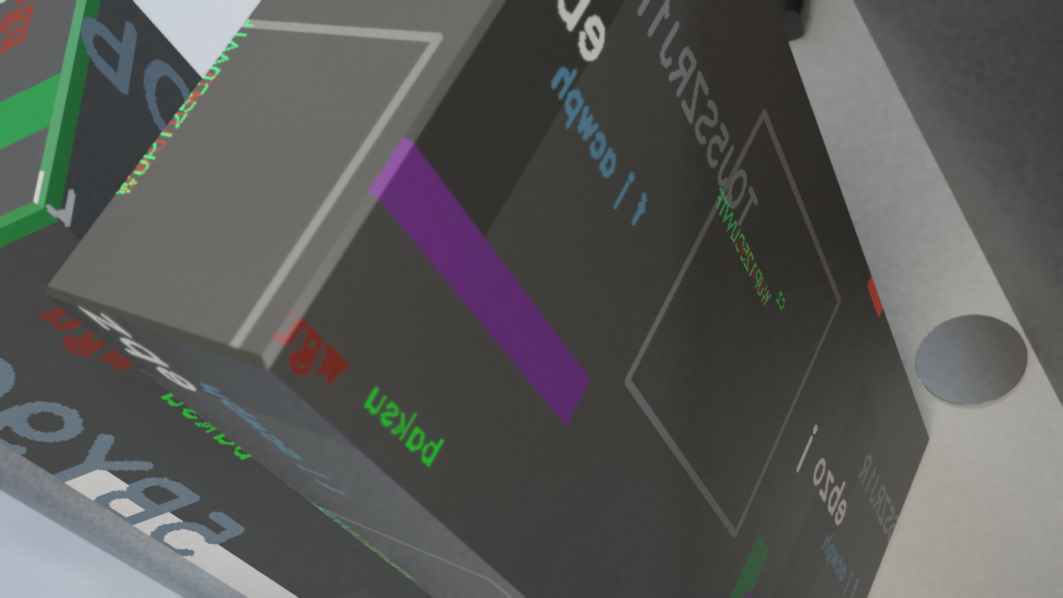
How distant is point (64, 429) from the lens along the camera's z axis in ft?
0.522

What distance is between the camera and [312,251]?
0.110 m

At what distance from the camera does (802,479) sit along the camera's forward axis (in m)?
0.209

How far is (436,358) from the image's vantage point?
0.123 metres

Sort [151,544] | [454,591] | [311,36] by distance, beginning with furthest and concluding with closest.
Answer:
1. [151,544]
2. [454,591]
3. [311,36]

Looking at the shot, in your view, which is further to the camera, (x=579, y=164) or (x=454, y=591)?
(x=454, y=591)

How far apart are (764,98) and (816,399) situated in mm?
62

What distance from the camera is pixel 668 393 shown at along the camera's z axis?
16.4 centimetres

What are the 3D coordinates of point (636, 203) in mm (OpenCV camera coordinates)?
(13, -12, 148)

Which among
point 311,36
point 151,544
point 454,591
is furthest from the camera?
point 151,544

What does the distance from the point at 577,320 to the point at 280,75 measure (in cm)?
4.5

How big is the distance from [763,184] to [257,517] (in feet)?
0.303

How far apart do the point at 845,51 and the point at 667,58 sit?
0.213m

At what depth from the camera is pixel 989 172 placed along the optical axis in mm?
230

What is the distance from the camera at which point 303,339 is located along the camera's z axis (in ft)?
0.352

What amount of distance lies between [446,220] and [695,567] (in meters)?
0.085

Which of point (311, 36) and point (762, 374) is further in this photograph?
point (762, 374)

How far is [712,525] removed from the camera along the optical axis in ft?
0.600

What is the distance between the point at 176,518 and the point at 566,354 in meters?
0.074

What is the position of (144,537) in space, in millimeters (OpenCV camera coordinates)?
(-90, 56, 274)

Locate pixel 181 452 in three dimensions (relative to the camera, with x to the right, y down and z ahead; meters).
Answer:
(-0.049, 0.022, 0.166)

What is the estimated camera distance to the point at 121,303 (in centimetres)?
11.8

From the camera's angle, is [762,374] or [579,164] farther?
[762,374]
